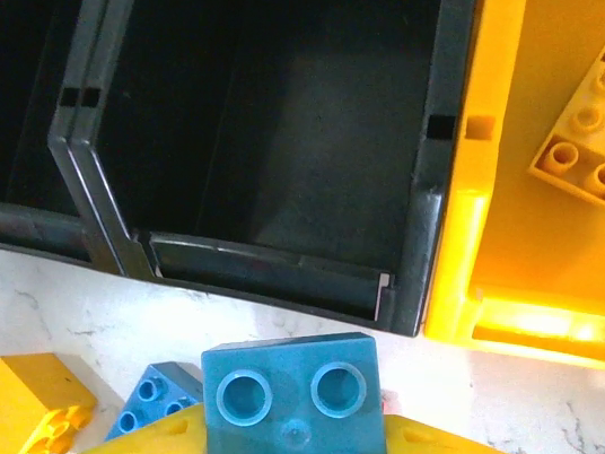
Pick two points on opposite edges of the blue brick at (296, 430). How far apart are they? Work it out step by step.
Actual size ~ 3.0 cm
Edge pixels: (208, 438), (383, 424)
Size in the image = sqrt((383 - 208)**2 + (438 - 424)**2) = 176 px
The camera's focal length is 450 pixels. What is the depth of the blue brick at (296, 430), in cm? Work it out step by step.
Depth = focal length * actual size / size in the image = 450 * 3.0 / 176 = 7.7 cm
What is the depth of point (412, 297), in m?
0.144
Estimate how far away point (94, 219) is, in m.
0.167
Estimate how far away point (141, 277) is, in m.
0.181
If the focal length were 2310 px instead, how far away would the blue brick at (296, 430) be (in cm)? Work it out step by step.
Depth = focal length * actual size / size in the image = 2310 * 3.0 / 176 = 39.4 cm
